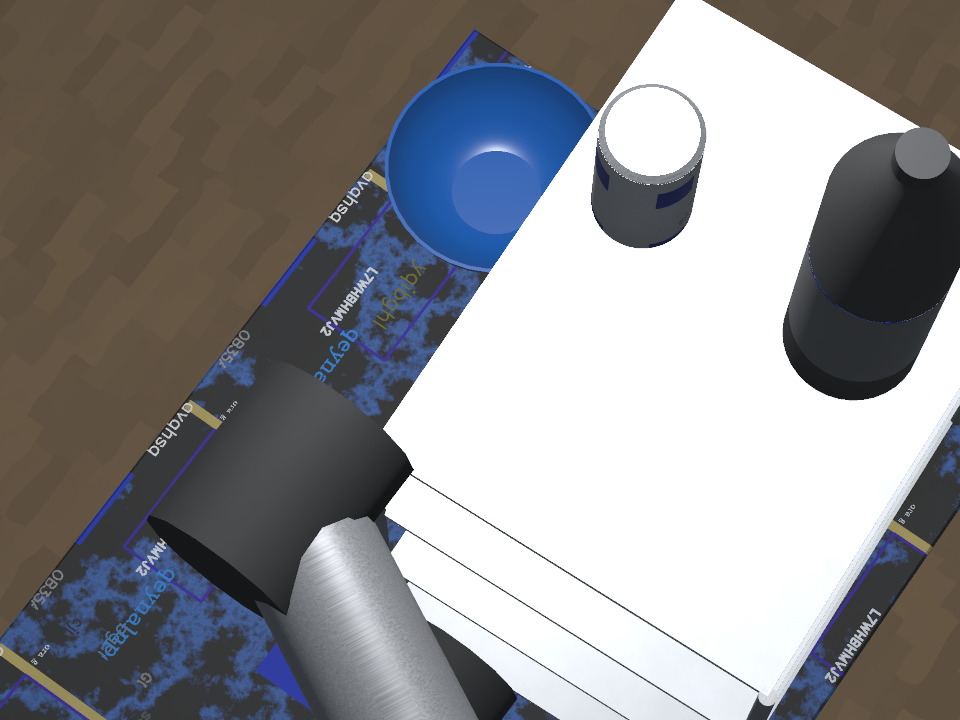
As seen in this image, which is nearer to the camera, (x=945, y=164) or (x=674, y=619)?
(x=945, y=164)

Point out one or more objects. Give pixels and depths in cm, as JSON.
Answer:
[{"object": "bottle", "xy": [876, 265], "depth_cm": 164.0}, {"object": "bowl", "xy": [479, 157], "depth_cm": 240.6}]

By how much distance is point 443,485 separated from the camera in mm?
1846

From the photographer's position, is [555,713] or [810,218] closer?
[810,218]

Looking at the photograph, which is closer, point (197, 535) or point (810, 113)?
point (197, 535)

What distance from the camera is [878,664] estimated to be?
3.160 m

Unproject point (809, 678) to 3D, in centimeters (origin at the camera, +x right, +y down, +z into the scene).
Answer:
(25.5, 24.7, 227.9)

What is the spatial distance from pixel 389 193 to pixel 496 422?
1.685 ft

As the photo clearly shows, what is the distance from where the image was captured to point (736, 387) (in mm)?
1866

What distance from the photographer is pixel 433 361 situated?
187.1 cm

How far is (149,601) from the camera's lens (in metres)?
2.296

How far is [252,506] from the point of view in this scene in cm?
162.7

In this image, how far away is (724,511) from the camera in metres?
1.841

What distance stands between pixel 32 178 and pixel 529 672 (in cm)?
126.6

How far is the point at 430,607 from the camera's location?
2.290 metres

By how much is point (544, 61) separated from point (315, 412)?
177.7cm

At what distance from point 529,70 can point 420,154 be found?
11.2 cm

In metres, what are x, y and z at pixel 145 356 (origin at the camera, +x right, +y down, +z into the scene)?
(-0.371, -0.004, 3.263)
